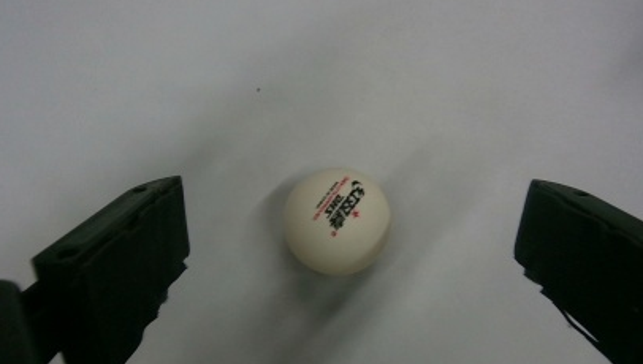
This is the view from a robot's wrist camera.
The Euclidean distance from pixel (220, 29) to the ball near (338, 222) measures 11.5 centimeters.
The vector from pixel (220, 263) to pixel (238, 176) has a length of 3.7 centimeters.
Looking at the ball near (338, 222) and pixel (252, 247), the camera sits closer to the ball near (338, 222).
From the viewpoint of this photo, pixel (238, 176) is 15.0 centimeters away.
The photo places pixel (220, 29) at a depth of 16.3 centimeters.
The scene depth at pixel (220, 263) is 14.2 centimeters.
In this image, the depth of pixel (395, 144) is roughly 16.0 centimeters.
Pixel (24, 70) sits 15.0 centimeters from the camera.
